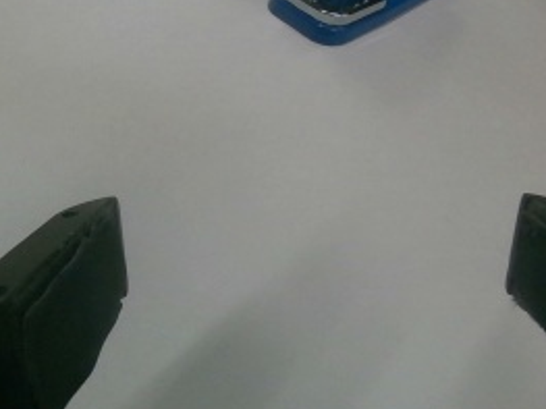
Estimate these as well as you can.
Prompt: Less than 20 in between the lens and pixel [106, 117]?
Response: Yes.

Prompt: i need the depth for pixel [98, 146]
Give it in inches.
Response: 7.5 in.

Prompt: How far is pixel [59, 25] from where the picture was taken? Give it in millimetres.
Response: 238 mm.

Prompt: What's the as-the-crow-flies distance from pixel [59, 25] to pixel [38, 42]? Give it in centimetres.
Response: 1.8 cm.

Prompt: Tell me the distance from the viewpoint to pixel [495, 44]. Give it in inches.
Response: 10.8 in.

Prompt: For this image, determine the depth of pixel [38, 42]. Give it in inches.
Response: 9.0 in.

